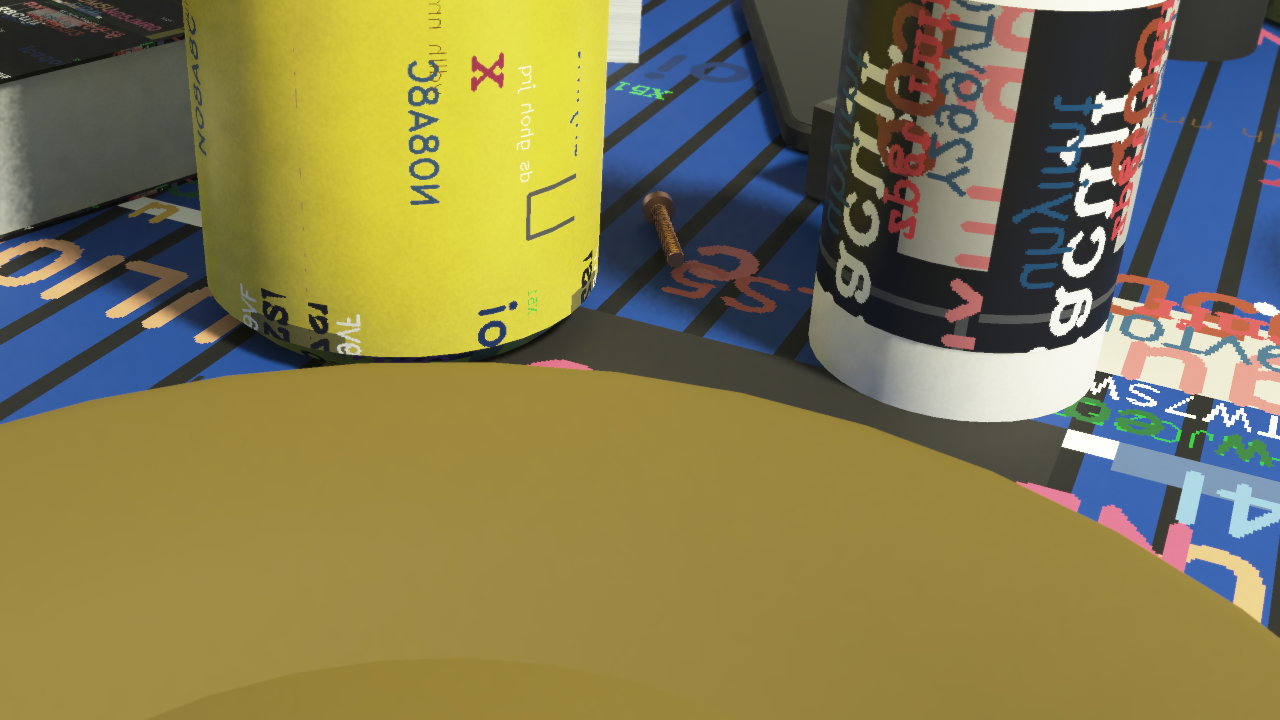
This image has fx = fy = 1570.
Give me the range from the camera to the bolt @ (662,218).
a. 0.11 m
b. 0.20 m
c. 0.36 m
c. 0.36 m
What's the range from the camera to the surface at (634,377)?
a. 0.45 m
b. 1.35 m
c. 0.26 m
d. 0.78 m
c. 0.26 m
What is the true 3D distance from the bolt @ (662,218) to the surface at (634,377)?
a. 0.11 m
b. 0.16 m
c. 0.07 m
a. 0.11 m
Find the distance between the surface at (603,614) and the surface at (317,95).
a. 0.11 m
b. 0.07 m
a. 0.11 m
